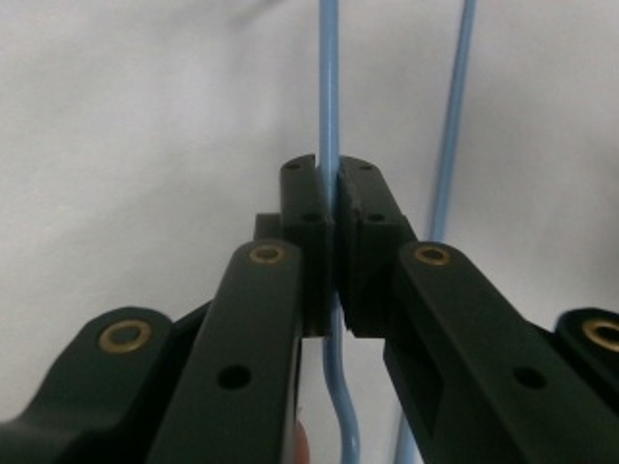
(1) If I'm looking through this camera, how far away is the spot at (397, 62)? No need to be exact. Write numbers in words.
Solution: seventeen centimetres
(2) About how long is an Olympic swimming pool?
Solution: 50 metres
(3) Identify whichever of the spot at (592, 244) and the spot at (501, 287) lies farther from the camera.
Solution: the spot at (592, 244)
(4) Report the depth value at the white sheet at (88, 145). No need to be exact. Write numbers in words.
Solution: eleven centimetres
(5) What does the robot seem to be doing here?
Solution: Gripping a blue cable
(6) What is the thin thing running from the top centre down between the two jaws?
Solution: It is a light blue cable or cord.
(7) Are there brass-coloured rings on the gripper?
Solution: Yes, there are
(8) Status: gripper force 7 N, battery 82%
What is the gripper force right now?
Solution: 7 N
